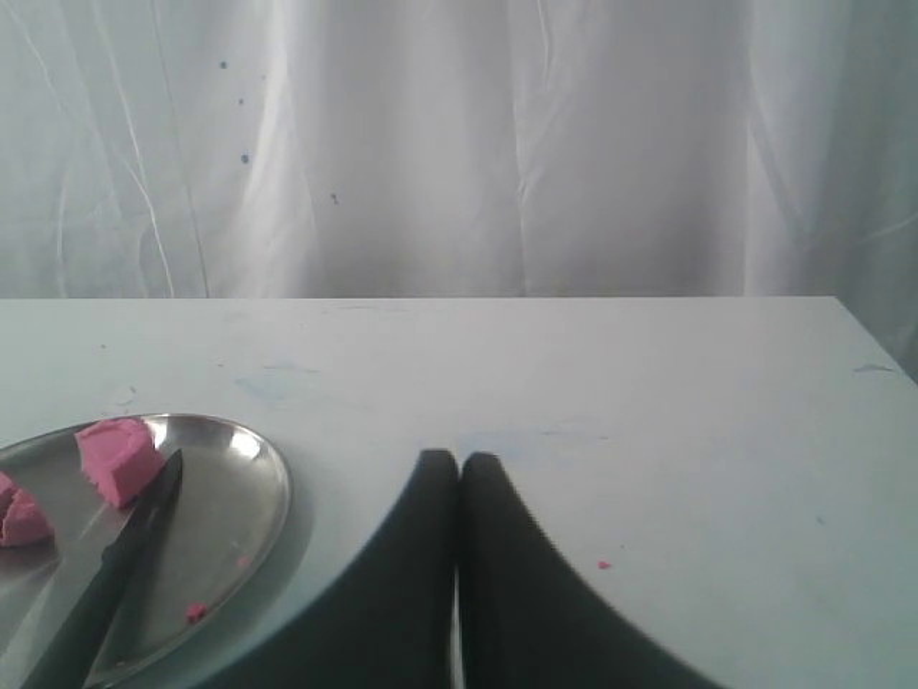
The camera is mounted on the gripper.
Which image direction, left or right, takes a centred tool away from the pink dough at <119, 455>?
right
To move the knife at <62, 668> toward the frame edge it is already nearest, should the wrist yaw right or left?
right
